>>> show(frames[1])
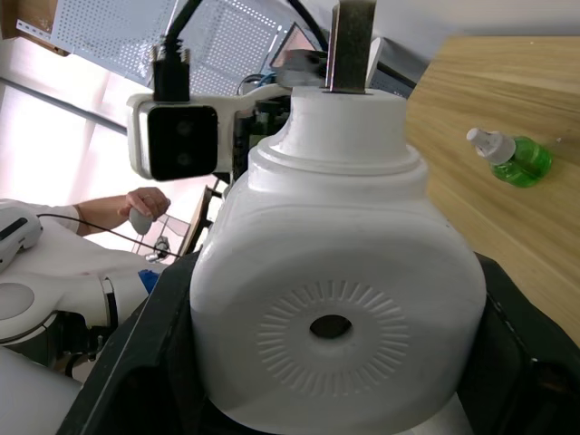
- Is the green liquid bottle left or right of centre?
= right
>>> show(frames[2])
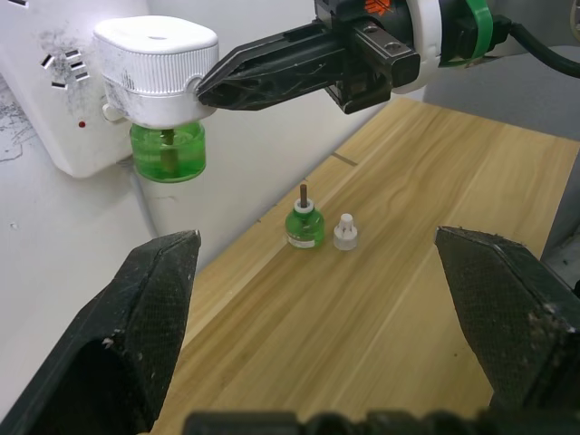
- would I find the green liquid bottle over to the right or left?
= left
